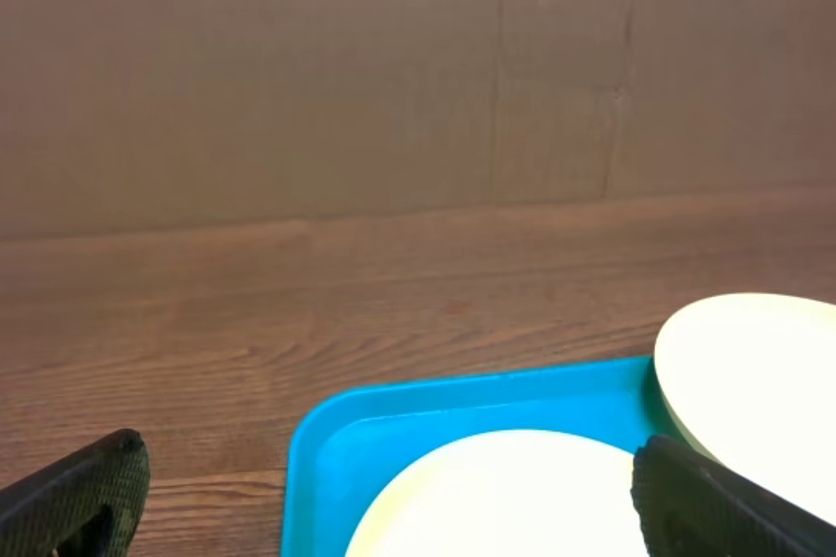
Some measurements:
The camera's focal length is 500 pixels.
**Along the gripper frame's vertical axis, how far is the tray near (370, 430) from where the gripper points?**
Down 15.3 centimeters

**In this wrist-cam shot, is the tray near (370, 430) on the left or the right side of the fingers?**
Left

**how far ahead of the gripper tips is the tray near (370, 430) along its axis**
Roughly 17.2 centimeters

